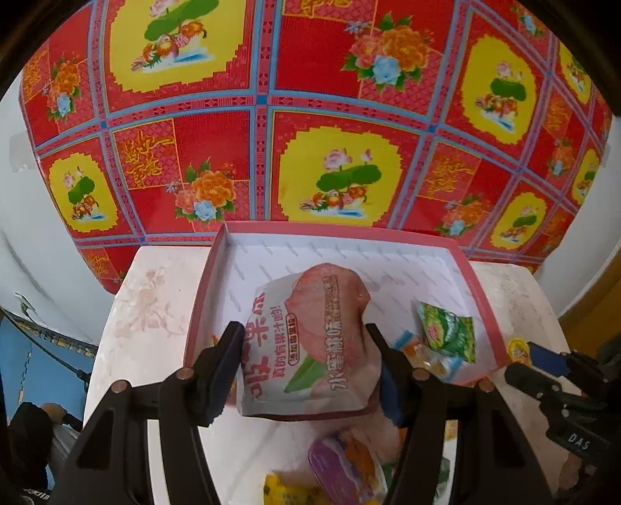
In the comparison between the tray seen at x=481, y=295 and the big peach pouch seen at x=310, y=342, the closer to the camera is the big peach pouch.
The nearer to the camera, of pixel x=330, y=101 and pixel x=229, y=70, is pixel x=229, y=70.
In this photo, of pixel x=294, y=447 and pixel x=339, y=242, the more distant one is pixel x=339, y=242.
Along the camera's viewing axis, pixel x=415, y=115 is 15.6 centimeters out.
The distance separating the big peach pouch seen at x=310, y=342 and the tray seen at x=481, y=295 is roughly 22.7 centimeters.
